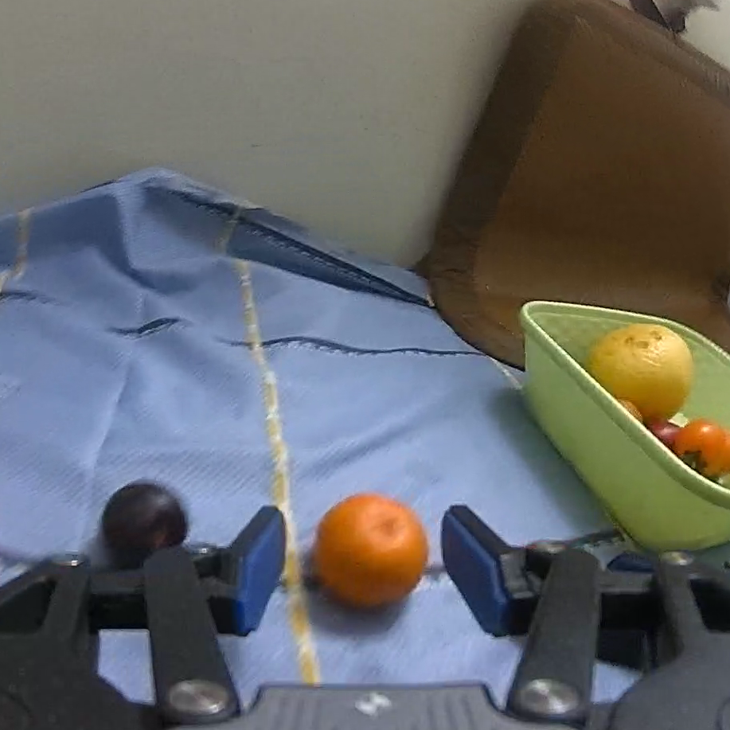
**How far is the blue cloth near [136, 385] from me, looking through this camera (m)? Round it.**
0.26 m or so.

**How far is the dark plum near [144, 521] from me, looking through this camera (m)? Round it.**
0.17 m or so.

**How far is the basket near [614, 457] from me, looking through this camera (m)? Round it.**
0.25 m or so.

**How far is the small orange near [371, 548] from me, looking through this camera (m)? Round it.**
0.18 m or so.

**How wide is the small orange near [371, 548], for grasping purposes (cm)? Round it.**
It's about 4 cm across.

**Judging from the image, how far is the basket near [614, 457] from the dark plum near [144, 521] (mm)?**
Roughly 198 mm in a straight line.

